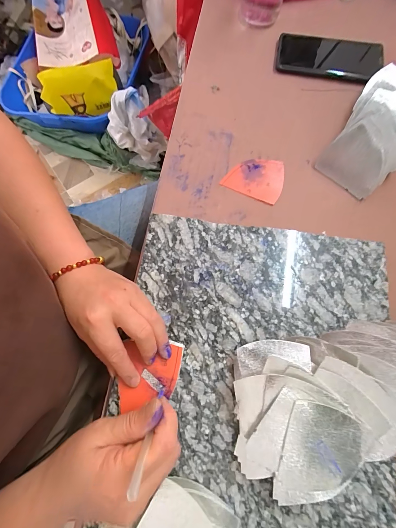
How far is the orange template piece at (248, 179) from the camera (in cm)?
35.9
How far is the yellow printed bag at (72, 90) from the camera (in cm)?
93.5
